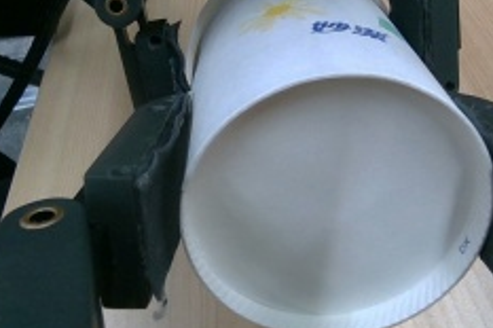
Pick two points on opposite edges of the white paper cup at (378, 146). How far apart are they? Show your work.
Actual size ≈ 4.7 cm
Opposite edges: (191, 146), (483, 146)
Size in the image = 483 − 191 = 292 px
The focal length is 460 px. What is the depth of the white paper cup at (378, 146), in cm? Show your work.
Depth = focal length × actual size / size in the image = 460 × 4.7 / 292 = 7.4 cm
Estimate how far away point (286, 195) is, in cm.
7.5
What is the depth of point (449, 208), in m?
0.077
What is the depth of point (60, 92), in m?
0.319
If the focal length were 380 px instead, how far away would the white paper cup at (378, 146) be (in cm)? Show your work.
Depth = focal length × actual size / size in the image = 380 × 4.7 / 292 = 6.1 cm
